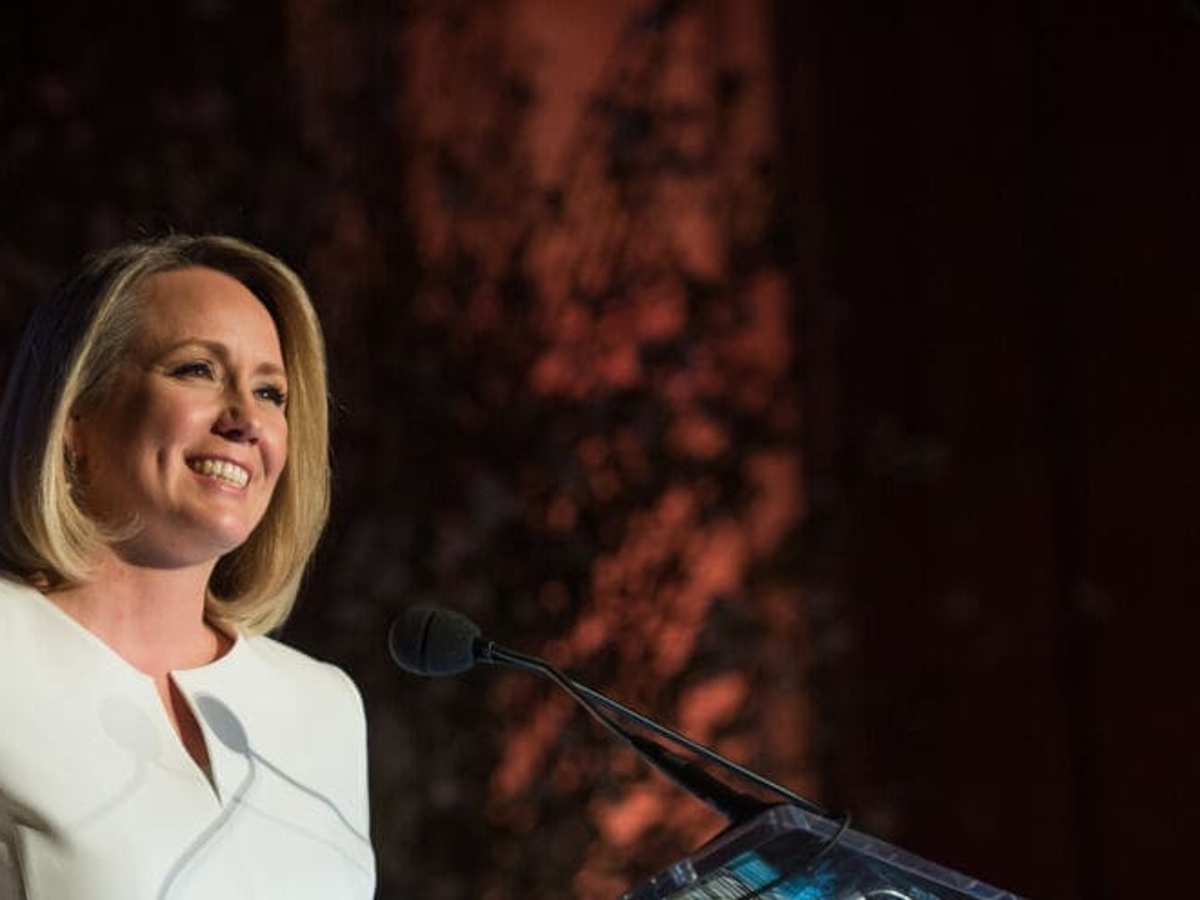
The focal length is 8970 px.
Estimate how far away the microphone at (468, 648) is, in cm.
573.3
